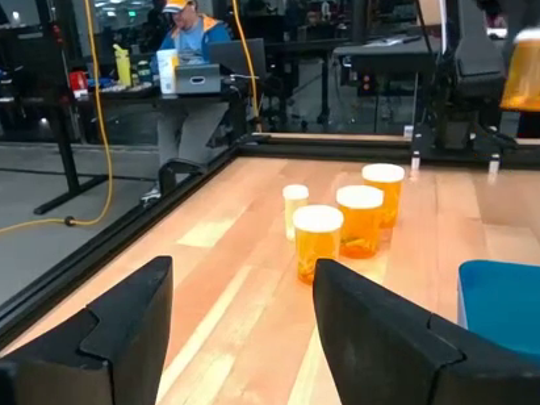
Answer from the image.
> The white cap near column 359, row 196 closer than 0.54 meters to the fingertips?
yes
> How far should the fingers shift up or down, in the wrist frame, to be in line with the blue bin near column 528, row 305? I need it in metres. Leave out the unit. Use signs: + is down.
+0.110
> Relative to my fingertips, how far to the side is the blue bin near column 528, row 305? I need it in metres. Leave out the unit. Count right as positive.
+0.213
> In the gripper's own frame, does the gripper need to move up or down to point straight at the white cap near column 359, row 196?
down
